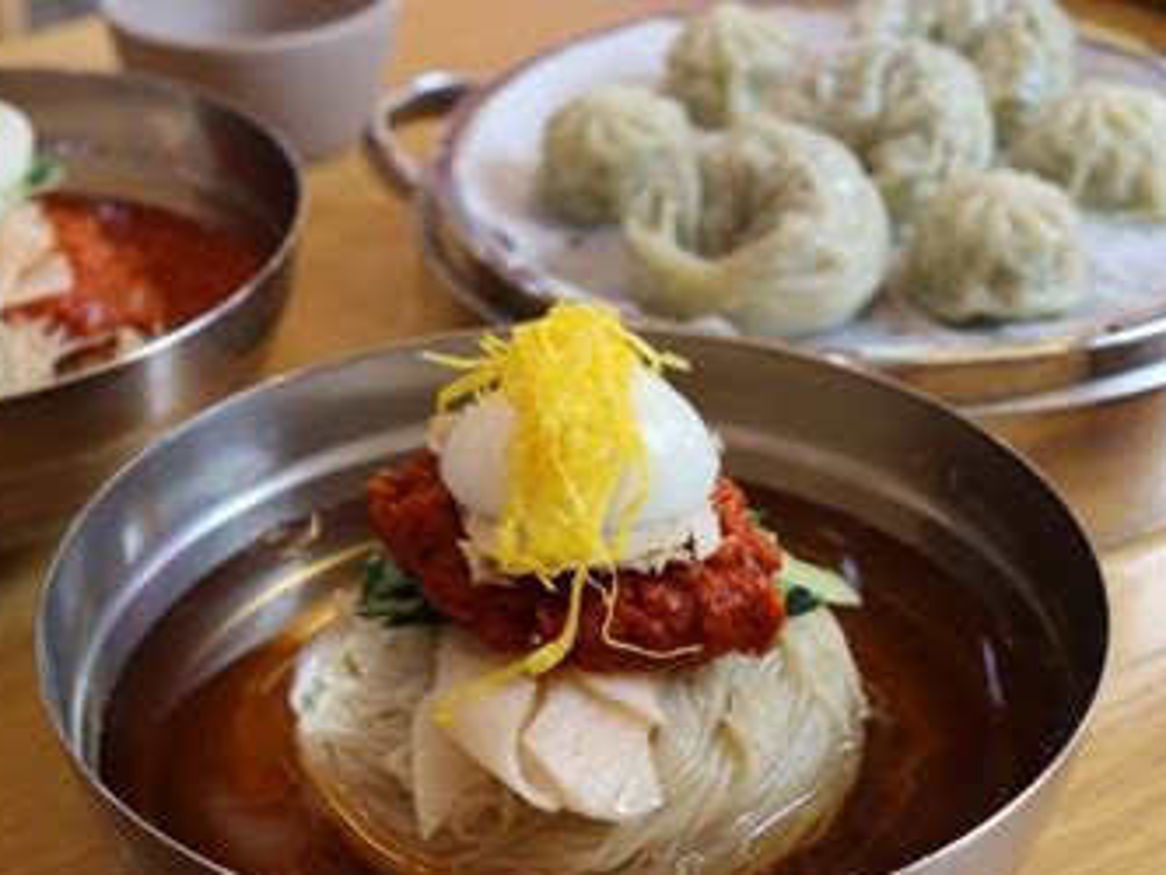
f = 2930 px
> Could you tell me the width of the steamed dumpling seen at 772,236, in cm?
Approx. 6.2 centimetres.
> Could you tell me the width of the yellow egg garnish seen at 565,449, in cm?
Approx. 4.1 centimetres.
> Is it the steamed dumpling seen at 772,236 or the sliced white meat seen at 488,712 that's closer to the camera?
The sliced white meat.
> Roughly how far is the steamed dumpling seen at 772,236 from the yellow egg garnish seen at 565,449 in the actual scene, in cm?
Approx. 16.3 centimetres.
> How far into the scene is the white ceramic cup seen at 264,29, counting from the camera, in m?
Approx. 0.926 metres.
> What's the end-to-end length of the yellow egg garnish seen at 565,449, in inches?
Approx. 2.8 inches.
